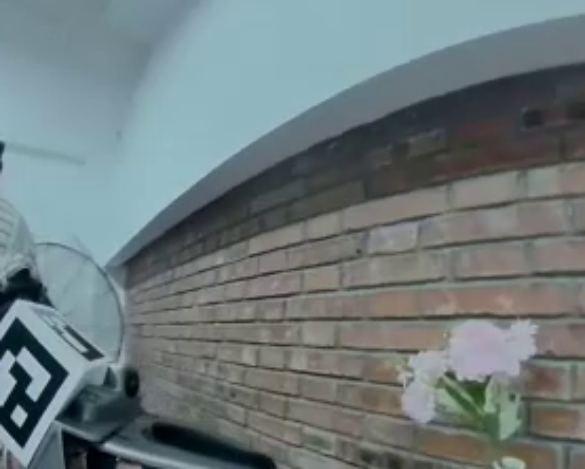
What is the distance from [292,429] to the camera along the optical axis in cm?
67.0

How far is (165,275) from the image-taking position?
150.6 cm

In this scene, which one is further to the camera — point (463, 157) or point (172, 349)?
point (172, 349)

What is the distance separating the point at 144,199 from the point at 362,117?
102.6 cm

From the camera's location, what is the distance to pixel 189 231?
1.356 m

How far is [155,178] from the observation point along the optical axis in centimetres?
128.0

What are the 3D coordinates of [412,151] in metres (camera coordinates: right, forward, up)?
(0.215, 0.591, 0.167)

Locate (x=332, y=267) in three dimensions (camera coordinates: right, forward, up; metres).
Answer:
(0.082, 0.678, -0.067)

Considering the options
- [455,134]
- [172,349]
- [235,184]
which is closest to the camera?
[455,134]

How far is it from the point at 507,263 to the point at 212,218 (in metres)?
0.996

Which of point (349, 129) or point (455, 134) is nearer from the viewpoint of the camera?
point (455, 134)

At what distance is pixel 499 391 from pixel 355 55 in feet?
1.895

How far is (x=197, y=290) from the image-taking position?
1195 millimetres

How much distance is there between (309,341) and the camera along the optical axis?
0.684 meters

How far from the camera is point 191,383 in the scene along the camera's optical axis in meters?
1.145

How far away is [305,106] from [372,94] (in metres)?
0.132

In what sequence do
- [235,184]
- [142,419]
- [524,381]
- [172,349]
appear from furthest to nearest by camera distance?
[172,349] → [235,184] → [524,381] → [142,419]

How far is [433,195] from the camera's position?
530mm

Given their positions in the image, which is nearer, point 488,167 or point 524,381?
point 524,381

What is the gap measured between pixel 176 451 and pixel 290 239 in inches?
26.08

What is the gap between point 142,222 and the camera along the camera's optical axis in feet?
4.475

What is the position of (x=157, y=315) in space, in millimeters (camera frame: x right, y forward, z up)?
(-652, 1539, -348)

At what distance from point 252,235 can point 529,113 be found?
2.428 ft
